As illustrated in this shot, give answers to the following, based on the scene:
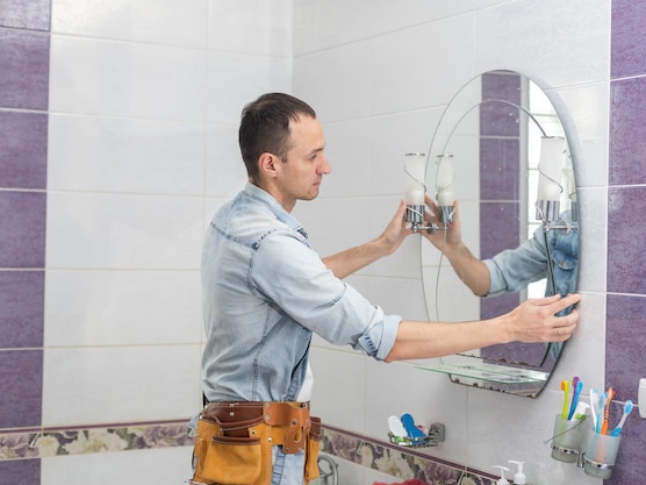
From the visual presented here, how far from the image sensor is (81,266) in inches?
119

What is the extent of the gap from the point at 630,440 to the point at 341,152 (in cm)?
141

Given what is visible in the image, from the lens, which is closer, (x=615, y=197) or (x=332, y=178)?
(x=615, y=197)

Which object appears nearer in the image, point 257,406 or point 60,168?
point 257,406

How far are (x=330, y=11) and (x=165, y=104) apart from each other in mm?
645

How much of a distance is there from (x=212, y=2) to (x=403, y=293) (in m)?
1.26

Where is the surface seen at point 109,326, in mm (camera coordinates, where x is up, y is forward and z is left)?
(-277, 3041, 705)

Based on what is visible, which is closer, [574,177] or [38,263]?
[574,177]

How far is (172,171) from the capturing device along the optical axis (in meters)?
3.15

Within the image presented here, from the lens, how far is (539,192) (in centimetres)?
223

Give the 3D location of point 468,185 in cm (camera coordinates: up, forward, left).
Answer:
(15, 247, -39)

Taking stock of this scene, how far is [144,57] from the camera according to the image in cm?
311

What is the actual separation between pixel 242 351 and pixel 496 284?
0.68 metres

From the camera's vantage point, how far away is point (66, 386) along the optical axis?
118 inches

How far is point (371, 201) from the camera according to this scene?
2.92 m

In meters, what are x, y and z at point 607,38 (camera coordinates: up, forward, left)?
(0.46, 2.11, -0.65)

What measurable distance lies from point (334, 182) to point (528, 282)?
99 centimetres

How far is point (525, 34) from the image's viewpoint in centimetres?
233

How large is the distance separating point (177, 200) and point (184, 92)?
0.38m

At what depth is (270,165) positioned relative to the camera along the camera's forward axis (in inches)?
88.7

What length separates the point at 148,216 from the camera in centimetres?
311
